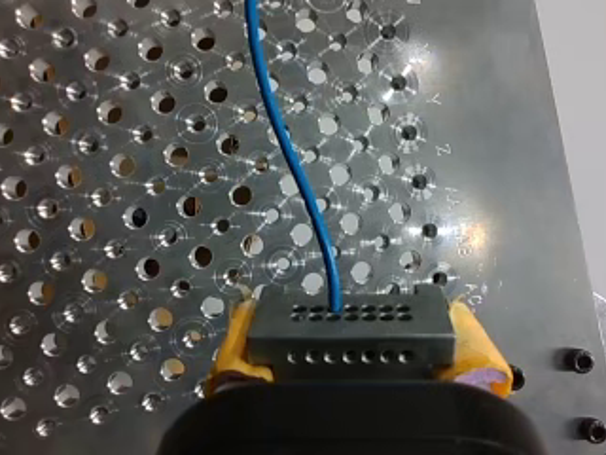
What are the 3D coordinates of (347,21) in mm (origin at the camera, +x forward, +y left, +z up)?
(225, -18, 80)

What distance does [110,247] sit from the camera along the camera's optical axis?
8.73 inches

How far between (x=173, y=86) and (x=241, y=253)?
0.224 ft

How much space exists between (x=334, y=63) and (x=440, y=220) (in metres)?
0.07

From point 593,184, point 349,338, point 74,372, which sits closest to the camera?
point 349,338

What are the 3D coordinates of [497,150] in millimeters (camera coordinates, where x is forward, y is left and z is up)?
(227, -79, 31)

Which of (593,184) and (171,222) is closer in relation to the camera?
(171,222)

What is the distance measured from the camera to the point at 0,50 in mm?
220

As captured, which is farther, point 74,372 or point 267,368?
point 74,372

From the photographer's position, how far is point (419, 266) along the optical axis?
226 millimetres

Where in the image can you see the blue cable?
(292,162)

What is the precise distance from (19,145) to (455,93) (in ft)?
0.55

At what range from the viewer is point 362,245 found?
0.23 meters

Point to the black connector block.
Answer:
(351, 332)

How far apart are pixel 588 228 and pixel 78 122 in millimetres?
214

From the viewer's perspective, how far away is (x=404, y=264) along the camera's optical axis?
0.743 feet

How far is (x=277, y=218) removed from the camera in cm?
22.4

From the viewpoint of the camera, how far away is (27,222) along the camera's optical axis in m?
0.22

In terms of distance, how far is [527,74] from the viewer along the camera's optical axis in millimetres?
228
